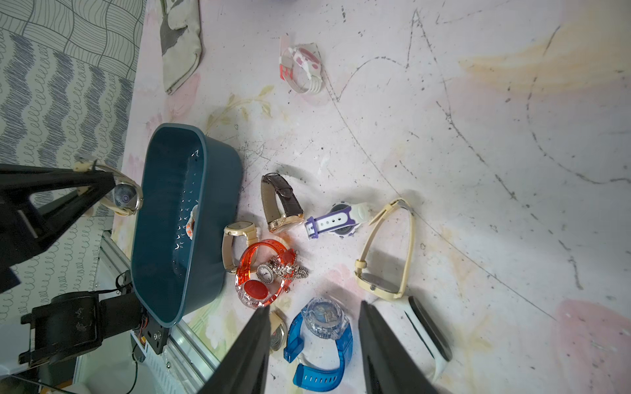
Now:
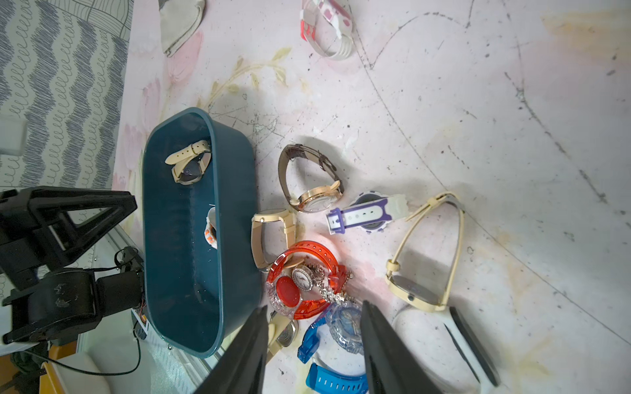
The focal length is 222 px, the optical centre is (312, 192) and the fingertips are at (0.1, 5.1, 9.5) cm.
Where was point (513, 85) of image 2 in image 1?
[443, 111]
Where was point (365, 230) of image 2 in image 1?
[338, 236]
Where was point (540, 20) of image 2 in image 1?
[457, 62]
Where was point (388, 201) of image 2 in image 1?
[352, 208]
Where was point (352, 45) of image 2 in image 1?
[322, 82]
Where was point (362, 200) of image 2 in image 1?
[334, 209]
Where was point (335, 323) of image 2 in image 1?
[309, 315]
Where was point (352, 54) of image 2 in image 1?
[322, 90]
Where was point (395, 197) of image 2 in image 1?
[358, 205]
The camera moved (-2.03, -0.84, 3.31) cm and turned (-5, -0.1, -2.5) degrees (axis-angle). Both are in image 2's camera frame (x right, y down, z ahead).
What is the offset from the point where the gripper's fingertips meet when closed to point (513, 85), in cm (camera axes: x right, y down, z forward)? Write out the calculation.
Same point in image 1: (443, 111)
Lens distortion: small
Corrected for the turn = (443, 111) rotated by (5, 0.1, 2.5) degrees = (452, 94)
Shift in x = 452 - 513 = -61 px
Pixels from centre = 452 - 312 = 140 px
Depth = (focal length * move right - pixels from centre * move ahead) / shift = (222 * (-2.03) - 140 * 3.31) / (-61) = (-450.66 - 463.4) / (-61) = -914.06 / (-61) = 15.0 cm
Right of the camera ≈ 13.7 cm
Down from the camera ≈ -6.8 cm
Offset = (right, down, depth) - fingertips = (13.7, -6.8, 15.0) - (0.1, 5.1, 9.5) = (13.6, -11.9, 5.5) cm
Between the fingers? no
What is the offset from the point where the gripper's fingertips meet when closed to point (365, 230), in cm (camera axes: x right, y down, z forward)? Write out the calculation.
Same point in image 1: (338, 236)
Lens distortion: small
Corrected for the turn = (338, 236) rotated by (5, 0.1, 2.5) degrees = (337, 217)
Shift in x = 337 - 365 = -28 px
Pixels from centre = 337 - 312 = 25 px
Depth = (focal length * move right - pixels from centre * move ahead) / shift = (222 * (-2.03) - 25 * 3.31) / (-28) = (-450.66 - 82.75) / (-28) = -533.41 / (-28) = 19.1 cm
Right of the camera ≈ 4.6 cm
Down from the camera ≈ 3.1 cm
Offset = (right, down, depth) - fingertips = (4.6, 3.1, 19.1) - (0.1, 5.1, 9.5) = (4.5, -2.0, 9.6) cm
Between the fingers? no
